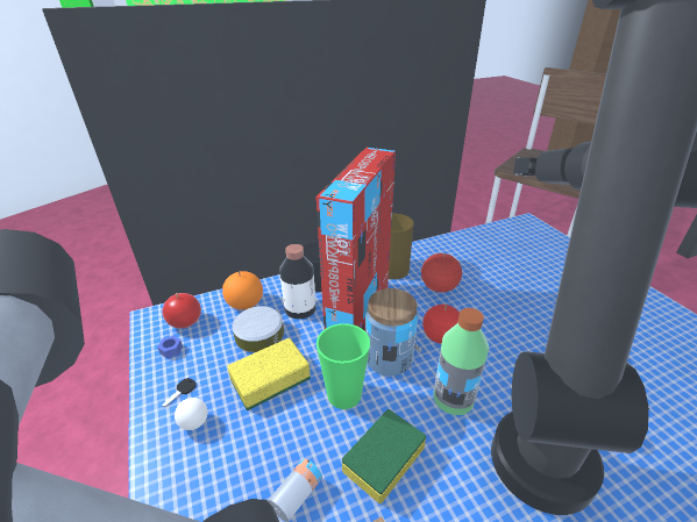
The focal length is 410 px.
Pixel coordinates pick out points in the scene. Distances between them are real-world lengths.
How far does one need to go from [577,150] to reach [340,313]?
39.5cm

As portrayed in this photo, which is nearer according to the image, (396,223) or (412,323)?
(412,323)

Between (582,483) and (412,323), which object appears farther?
(412,323)

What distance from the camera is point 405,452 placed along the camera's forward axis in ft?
1.685

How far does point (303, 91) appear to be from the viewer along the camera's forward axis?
101.5 cm

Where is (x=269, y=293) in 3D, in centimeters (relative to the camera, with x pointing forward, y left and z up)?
(82.2, 15.7, -6.5)

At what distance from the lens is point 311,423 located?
58.2cm

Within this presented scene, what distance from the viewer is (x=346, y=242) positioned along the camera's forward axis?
1.835 feet

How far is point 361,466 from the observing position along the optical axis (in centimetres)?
50.0

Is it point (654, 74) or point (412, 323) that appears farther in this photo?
point (412, 323)

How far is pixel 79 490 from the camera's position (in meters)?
0.208

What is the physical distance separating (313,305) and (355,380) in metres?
0.229

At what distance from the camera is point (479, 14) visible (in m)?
1.089

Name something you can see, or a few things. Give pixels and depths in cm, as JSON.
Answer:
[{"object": "box", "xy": [355, 236], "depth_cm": 56.2}, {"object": "jar", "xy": [391, 330], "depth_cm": 58.9}, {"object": "nut", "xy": [166, 349], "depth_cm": 68.0}, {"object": "key", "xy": [182, 388], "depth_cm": 63.1}]

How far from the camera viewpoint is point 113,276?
2.070m

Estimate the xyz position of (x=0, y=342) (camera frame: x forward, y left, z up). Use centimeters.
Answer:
(23.0, 19.2, -4.5)

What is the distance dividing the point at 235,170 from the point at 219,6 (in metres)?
0.351

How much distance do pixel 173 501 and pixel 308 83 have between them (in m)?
0.892
